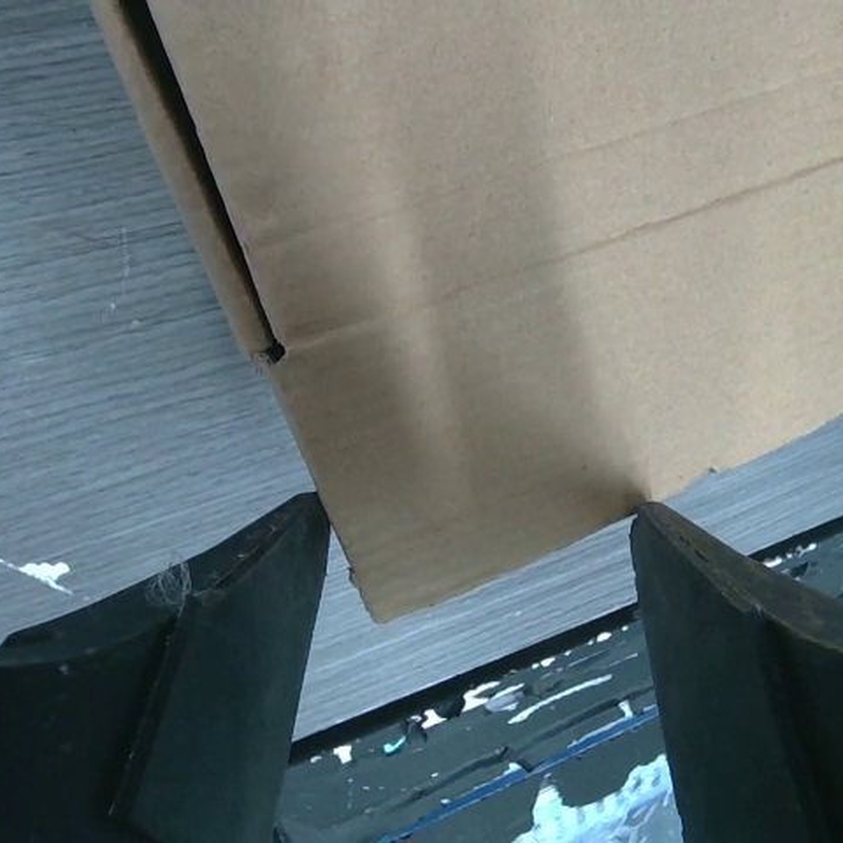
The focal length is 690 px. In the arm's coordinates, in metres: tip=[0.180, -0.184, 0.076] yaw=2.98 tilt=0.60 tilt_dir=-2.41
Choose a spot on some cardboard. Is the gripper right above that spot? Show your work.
Cardboard: pixel (582, 253)
Spot straight below the gripper: (473, 503)
Gap right in the image ~ 0.019 m
Gap up in the image ~ 0.053 m
Image right, in the arm's axes = (cos(yaw), sin(yaw)) = (cos(2.98), sin(2.98)) = (-0.987, 0.161)
Image up, in the arm's axes = (-sin(yaw), cos(yaw)) = (-0.161, -0.987)
Move = gap right * image right + gap up * image up = 0.019 * (-0.987, 0.161) + 0.053 * (-0.161, -0.987) = (-0.027, -0.049) m
Goal = tip + move = (0.180, -0.184) + (-0.027, -0.049) = (0.153, -0.233) m
Distance to move = sqrt((-0.027)**2 + (-0.049)**2) = 0.056 m
Lined up (within 0.02 m)? 0.056 >= 0.02, so no
